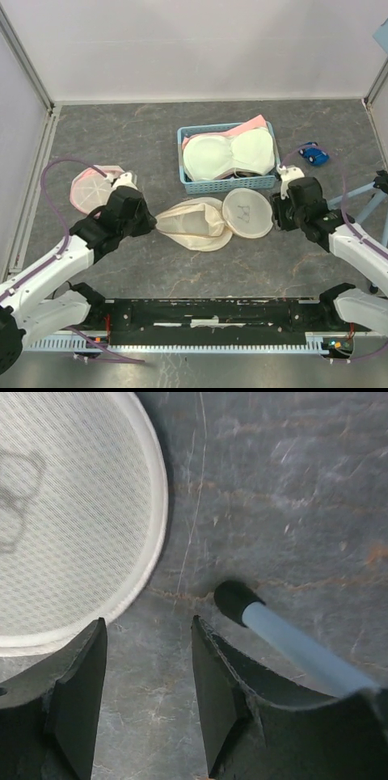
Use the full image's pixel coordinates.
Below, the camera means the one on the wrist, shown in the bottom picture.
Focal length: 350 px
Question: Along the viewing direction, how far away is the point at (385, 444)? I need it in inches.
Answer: 7.8 inches

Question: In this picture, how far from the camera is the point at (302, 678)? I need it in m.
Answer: 0.216 meters

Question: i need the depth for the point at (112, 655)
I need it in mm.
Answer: 204 millimeters

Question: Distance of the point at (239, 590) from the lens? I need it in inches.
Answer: 7.4 inches

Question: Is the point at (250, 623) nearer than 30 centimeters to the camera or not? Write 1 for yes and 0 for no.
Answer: 1

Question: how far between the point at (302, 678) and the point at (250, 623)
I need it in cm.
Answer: 6.7 centimeters

